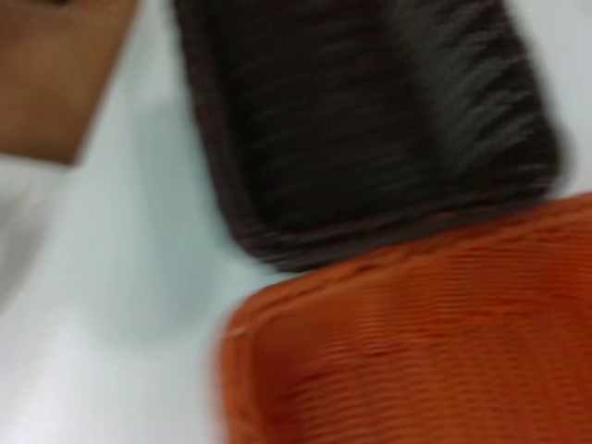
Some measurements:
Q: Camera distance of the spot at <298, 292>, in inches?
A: I'd say 11.4 in.
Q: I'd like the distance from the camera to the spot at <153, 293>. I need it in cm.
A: Somewhere near 37.0 cm.
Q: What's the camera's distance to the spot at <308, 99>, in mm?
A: Somewhere near 426 mm.
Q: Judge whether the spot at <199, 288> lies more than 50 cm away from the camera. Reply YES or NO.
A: NO
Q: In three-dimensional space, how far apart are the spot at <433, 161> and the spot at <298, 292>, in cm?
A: About 17.7 cm, straight-line.
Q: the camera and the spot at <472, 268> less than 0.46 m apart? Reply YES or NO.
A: YES
